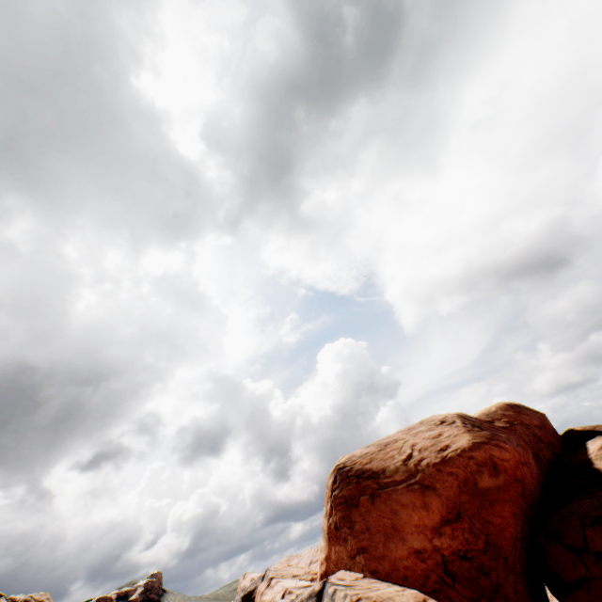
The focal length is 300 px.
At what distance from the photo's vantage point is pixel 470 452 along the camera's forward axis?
14.1 metres

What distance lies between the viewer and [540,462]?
18422 mm

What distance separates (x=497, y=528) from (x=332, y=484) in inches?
290

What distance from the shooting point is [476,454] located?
13930 mm

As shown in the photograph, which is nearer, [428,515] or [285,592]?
[428,515]

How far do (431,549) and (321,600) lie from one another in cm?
481

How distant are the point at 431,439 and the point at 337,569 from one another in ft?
25.4

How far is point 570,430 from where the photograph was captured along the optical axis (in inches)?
925

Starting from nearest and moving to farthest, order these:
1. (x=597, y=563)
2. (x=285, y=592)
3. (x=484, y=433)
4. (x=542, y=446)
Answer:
(x=597, y=563), (x=285, y=592), (x=484, y=433), (x=542, y=446)

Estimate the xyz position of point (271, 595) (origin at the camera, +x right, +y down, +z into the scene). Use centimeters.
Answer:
(-146, 1454, 1484)

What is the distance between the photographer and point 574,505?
44.2 ft

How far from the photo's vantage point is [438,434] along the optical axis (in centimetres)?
1703

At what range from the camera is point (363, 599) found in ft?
34.3

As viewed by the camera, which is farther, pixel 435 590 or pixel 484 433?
pixel 484 433

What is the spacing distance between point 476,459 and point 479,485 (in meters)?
1.08

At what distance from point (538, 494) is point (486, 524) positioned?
4913mm

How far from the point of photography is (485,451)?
13.9 m

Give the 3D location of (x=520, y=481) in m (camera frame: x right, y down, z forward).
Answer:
(10.66, 8.74, 14.61)

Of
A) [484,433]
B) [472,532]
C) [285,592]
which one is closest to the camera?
[472,532]

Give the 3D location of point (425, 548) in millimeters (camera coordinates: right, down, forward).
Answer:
(5082, 10106, 12273)

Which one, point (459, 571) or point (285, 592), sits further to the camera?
point (285, 592)

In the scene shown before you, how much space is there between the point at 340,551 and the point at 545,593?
8675 mm

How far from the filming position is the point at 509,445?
15758 millimetres
